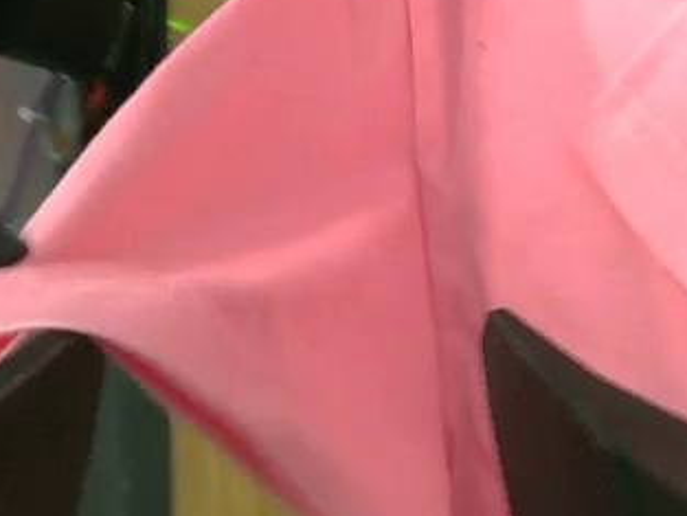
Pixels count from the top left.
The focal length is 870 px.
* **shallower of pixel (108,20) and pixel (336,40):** pixel (336,40)
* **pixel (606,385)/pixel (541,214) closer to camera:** pixel (606,385)
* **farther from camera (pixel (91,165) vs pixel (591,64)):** pixel (591,64)
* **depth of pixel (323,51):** 0.227 meters
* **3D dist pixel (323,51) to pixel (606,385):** 0.143 meters
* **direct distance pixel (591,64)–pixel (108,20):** 0.273 meters
